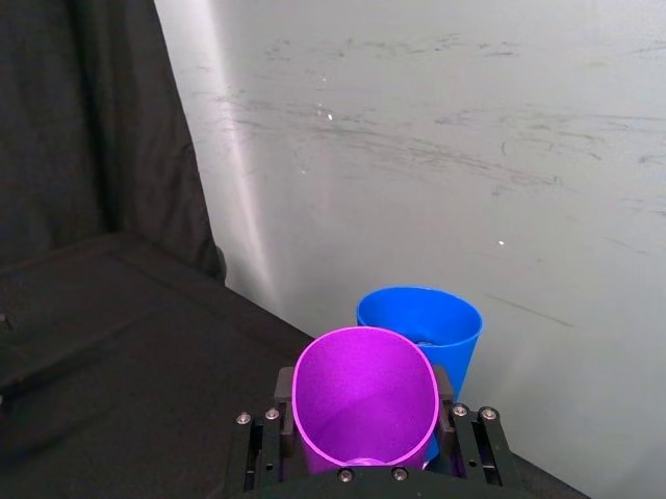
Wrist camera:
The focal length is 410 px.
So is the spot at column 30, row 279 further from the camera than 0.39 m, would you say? Yes
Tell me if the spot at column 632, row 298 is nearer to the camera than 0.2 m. No
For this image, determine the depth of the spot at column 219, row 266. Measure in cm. Approximately 93.8 cm
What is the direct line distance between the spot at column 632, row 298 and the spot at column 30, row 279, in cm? Approximately 83.0 cm
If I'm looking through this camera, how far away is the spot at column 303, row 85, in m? Approximately 0.717 m
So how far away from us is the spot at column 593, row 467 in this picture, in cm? Approximately 59.5 cm
